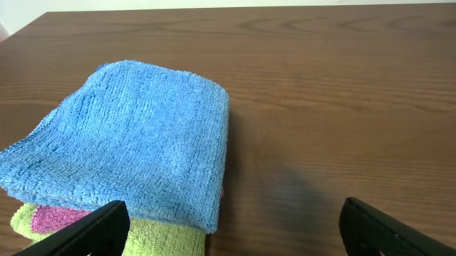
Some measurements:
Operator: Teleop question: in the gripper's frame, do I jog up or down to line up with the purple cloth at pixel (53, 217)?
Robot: down
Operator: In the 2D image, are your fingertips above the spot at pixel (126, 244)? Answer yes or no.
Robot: yes
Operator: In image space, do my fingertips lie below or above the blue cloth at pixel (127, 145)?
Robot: below
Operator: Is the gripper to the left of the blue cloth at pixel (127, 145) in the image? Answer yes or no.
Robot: no
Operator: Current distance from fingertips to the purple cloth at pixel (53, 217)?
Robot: roughly 0.147 meters
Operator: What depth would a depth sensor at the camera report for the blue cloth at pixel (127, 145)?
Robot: roughly 0.166 meters
